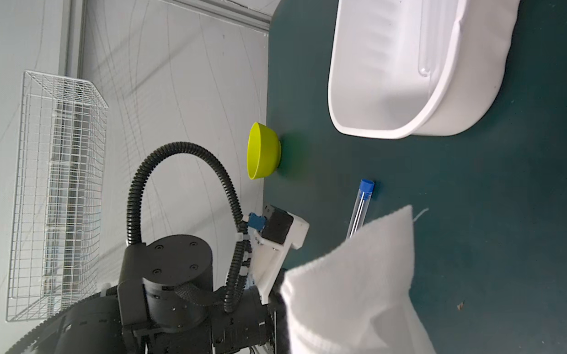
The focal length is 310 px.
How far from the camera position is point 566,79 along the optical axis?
165 millimetres

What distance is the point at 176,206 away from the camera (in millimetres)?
740

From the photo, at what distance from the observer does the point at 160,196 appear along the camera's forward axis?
2.403 ft

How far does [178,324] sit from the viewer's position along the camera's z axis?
0.881 feet

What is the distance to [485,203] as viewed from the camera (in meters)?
0.20

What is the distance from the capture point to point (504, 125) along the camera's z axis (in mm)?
198

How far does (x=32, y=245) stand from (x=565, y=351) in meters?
0.78

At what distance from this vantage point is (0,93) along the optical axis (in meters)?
0.67

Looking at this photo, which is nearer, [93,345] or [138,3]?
[93,345]

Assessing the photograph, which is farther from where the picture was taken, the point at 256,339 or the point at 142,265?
the point at 256,339

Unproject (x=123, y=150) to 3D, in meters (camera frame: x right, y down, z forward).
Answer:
(-0.331, -0.049, 0.722)

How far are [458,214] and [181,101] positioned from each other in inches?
26.69

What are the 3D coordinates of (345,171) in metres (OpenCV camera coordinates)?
(0.084, -0.006, 0.398)

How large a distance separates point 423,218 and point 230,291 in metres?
0.19

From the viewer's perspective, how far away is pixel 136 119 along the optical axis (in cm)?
73.6

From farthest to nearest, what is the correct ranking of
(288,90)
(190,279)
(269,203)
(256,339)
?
(269,203), (288,90), (256,339), (190,279)

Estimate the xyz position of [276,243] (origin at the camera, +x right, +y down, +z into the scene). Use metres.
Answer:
(-0.004, 0.063, 0.310)

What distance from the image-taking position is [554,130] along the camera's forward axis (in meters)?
0.17

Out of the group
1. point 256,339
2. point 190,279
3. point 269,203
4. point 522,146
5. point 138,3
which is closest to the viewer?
point 522,146

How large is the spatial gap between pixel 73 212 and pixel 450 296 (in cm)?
69.4

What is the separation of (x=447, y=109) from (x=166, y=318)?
26.1 cm

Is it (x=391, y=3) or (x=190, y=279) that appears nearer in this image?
(x=190, y=279)

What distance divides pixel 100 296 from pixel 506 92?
14.26 inches
